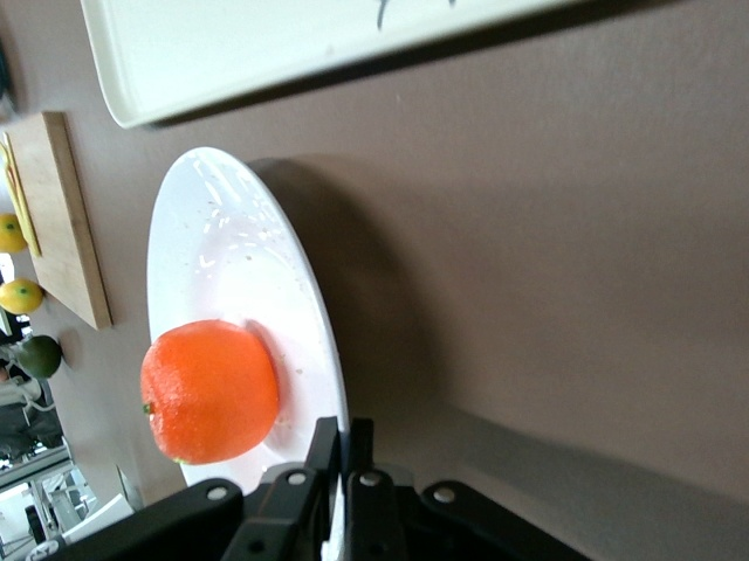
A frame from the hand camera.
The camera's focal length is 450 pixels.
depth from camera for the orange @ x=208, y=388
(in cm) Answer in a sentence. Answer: I'd estimate 21.0 centimeters.
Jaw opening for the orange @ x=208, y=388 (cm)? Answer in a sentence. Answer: I'd put it at 6.3 centimeters.
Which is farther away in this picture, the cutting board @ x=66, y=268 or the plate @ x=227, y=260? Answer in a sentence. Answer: The more distant is the cutting board.
